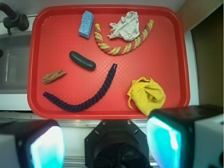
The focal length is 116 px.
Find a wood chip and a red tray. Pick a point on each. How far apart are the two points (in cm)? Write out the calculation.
Wood chip: at (54, 76), depth ≈ 29.2 cm
Red tray: at (175, 52), depth ≈ 31.7 cm
Difference across the image ≈ 33.5 cm
Depth difference = 31.7 - 29.2 = 2.5 cm
Total distance = √(difference across the image² + depth difference²) = √(33.5² + 2.5²) = 33.6 cm
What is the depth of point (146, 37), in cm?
32.0
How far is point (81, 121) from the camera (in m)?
0.30
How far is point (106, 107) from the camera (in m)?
0.30
